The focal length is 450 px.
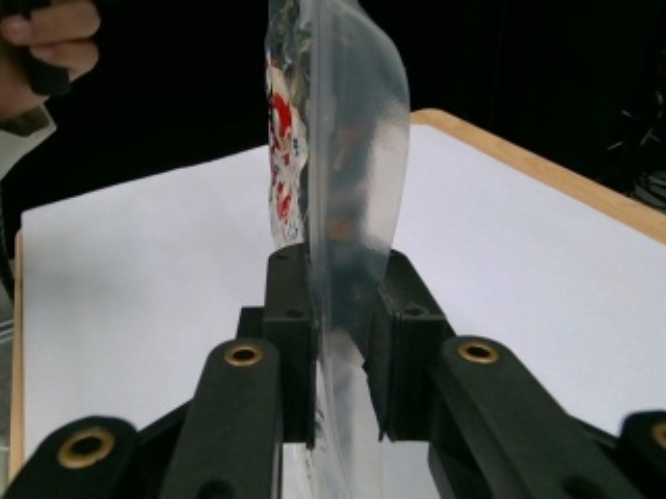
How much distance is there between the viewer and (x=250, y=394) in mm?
61

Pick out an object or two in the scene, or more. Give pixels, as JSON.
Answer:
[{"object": "clear film", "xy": [346, 258]}]

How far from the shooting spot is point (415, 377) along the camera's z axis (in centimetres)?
7.9

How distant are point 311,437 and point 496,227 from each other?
38.5 centimetres

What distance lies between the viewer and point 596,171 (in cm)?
158.7

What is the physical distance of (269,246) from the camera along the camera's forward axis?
0.41 metres

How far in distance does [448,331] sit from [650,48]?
1.72m

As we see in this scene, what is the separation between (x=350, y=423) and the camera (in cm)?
9.1

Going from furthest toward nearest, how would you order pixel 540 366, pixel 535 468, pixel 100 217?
pixel 100 217 → pixel 540 366 → pixel 535 468

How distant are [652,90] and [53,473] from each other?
1.99 meters

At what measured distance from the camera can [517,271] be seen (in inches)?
15.09

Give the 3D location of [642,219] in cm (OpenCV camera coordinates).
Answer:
(29.6, -2.9, 45.8)

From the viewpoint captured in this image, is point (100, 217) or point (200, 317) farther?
point (100, 217)

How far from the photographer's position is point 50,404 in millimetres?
283

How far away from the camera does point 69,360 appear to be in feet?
1.02

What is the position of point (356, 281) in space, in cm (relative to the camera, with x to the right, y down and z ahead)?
(0.4, 0.6, 8.5)

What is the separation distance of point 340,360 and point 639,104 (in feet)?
6.23

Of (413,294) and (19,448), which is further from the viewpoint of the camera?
(19,448)
